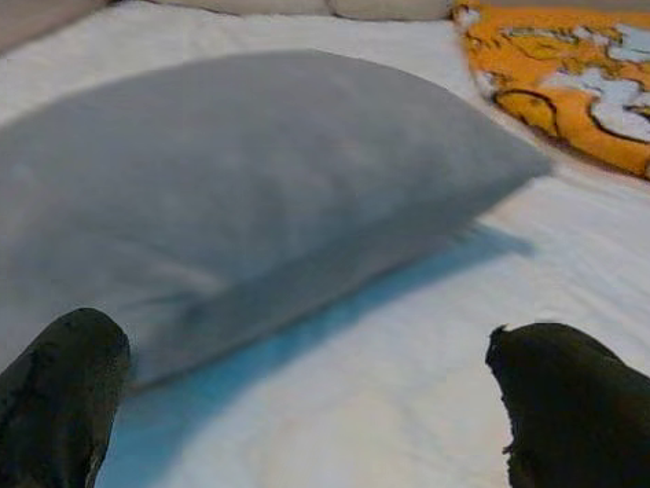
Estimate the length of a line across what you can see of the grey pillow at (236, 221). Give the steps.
Physical size ≈ 18.6 cm
Endpoints: (165, 69), (286, 325)
Size in pixels = sqrt((286 - 165)^2 + (325 - 69)^2) = 283 px
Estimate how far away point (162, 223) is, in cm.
25.8
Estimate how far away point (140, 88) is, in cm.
34.4
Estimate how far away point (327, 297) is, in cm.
36.7
